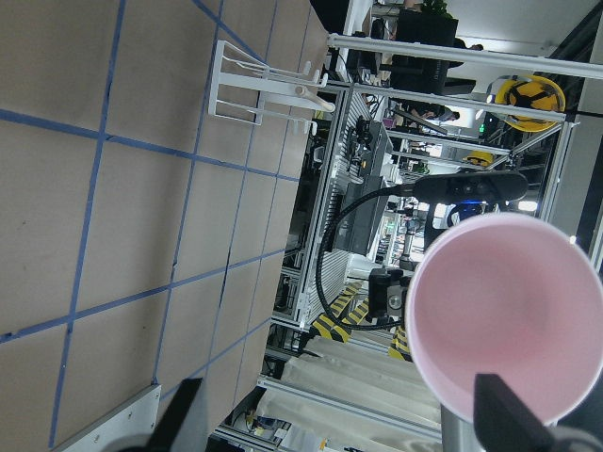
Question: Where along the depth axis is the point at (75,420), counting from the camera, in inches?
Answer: roughly 25 in

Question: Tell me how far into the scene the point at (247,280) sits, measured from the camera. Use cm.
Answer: roughly 120 cm

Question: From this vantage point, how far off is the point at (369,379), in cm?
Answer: roughly 255 cm

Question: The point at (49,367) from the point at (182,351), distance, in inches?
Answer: roughly 15 in

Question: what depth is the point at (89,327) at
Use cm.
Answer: roughly 62 cm

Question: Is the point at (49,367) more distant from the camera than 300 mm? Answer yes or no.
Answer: yes

